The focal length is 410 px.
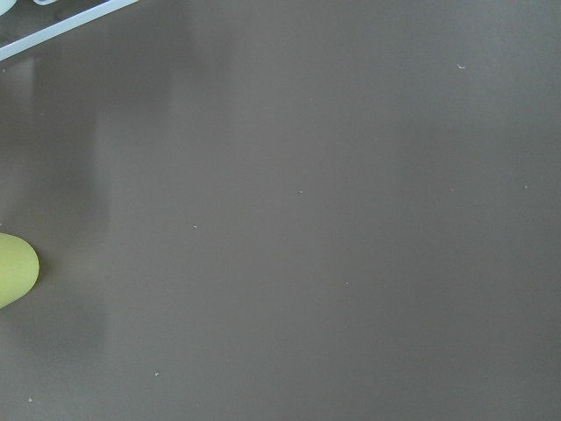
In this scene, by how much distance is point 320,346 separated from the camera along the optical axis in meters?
0.368

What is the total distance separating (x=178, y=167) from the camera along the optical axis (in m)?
0.367

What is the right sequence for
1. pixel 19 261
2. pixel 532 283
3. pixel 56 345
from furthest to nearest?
pixel 532 283, pixel 56 345, pixel 19 261

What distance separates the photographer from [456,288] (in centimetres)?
38.2

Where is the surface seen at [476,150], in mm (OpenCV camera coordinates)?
(187, -60, 391)

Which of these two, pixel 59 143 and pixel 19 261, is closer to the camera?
pixel 19 261

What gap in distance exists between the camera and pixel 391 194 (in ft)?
1.251

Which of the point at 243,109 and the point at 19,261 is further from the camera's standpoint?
the point at 243,109

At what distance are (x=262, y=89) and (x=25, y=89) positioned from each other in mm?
210

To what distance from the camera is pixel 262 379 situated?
363 mm

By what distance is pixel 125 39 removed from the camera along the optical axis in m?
0.369

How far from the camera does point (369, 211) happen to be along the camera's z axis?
37.9 centimetres

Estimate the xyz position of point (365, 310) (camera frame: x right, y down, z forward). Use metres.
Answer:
(0.077, 0.090, 0.373)

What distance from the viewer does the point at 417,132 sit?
0.387 metres

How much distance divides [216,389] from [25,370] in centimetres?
16.4

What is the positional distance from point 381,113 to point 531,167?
0.512 feet

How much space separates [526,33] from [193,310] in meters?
0.417

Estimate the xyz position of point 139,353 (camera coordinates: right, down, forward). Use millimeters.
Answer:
(-123, 123, 355)

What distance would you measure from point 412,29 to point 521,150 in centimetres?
15.8

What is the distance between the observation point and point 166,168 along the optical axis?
36.6 centimetres

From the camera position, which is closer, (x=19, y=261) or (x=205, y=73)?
(x=19, y=261)

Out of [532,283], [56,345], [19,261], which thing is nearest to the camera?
[19,261]

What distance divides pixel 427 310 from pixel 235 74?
0.281m
